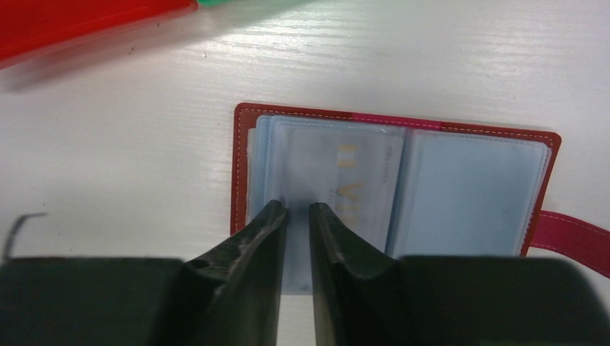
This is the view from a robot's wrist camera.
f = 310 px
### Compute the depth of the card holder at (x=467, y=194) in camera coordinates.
~158 millimeters

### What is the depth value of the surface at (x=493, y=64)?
~147 millimeters

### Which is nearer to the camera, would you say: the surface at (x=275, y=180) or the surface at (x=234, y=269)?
the surface at (x=234, y=269)

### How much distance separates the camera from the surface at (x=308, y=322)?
~191 millimeters

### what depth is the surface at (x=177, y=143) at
~163 millimeters

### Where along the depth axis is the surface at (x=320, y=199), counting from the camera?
~160 millimeters

